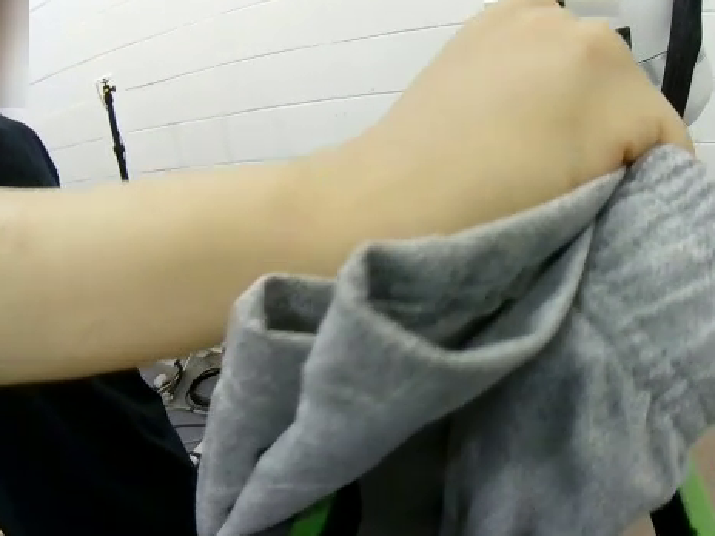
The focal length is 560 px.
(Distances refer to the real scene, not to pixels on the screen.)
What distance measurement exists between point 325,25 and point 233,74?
43.4cm

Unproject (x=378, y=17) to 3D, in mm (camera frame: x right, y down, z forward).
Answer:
(57, -845, 1752)

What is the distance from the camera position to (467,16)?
163.8 centimetres

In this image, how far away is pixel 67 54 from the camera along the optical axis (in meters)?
2.356

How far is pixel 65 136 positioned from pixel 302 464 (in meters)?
2.976

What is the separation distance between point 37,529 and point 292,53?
1779mm

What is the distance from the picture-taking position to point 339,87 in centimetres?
188.7

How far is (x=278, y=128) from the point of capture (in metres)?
2.035

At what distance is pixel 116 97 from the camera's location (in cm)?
231.5

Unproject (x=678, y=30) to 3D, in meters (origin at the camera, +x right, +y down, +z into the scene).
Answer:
(0.221, -0.168, 0.318)

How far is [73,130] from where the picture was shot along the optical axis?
2.513 metres

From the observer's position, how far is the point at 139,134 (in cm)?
233.1

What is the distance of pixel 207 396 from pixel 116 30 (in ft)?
5.566

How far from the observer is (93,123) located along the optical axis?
7.992ft

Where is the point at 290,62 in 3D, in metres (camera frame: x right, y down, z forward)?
(-0.254, -0.746, 1.928)

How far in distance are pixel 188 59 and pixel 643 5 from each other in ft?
6.799

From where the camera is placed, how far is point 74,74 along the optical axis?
2.380m
